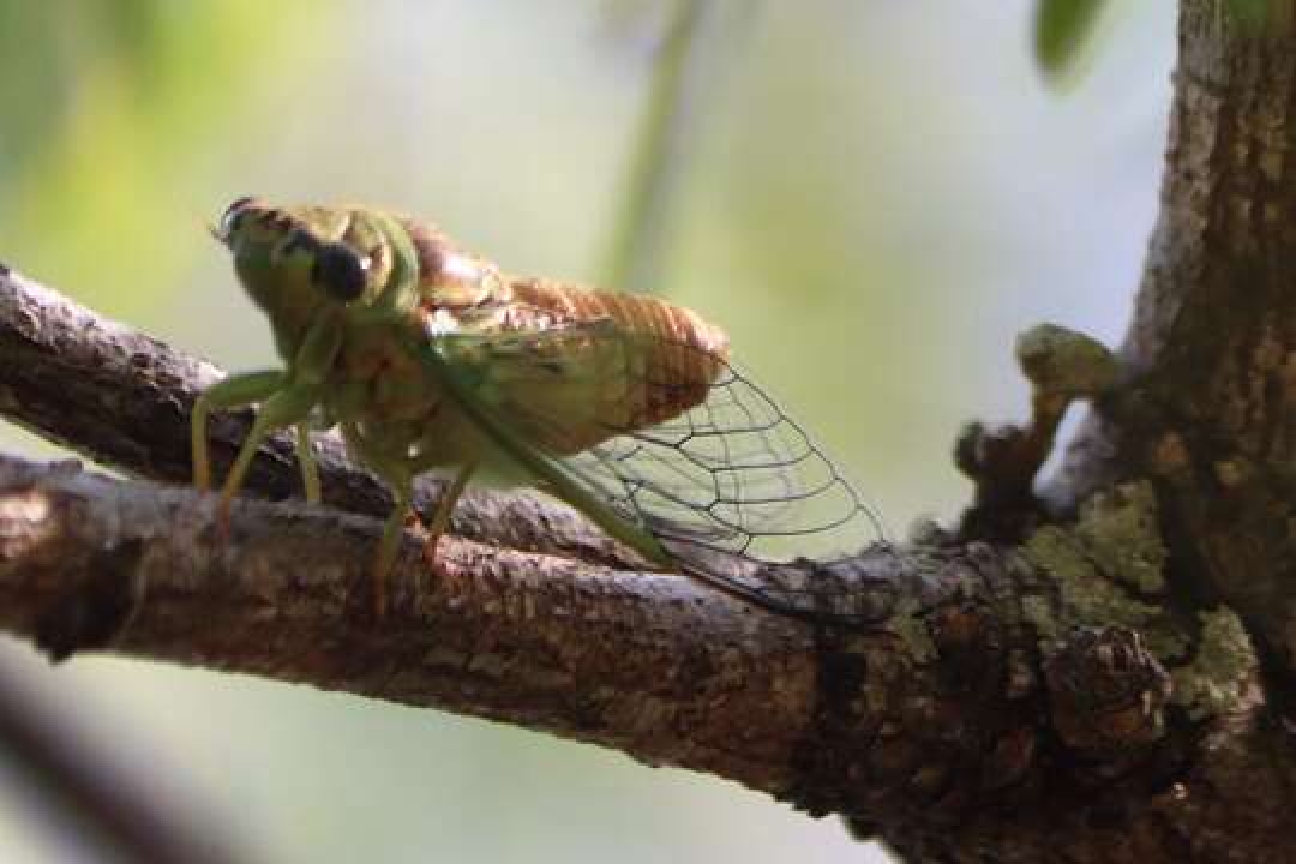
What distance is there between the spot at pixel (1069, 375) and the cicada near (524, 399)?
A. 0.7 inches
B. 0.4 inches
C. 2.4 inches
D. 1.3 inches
D. 1.3 inches

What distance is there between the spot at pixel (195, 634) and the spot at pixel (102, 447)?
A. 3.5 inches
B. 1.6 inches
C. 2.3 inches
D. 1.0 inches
D. 1.0 inches

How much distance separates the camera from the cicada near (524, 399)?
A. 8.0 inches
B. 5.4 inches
B. 5.4 inches

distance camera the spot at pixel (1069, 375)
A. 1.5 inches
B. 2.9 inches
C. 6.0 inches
C. 6.0 inches

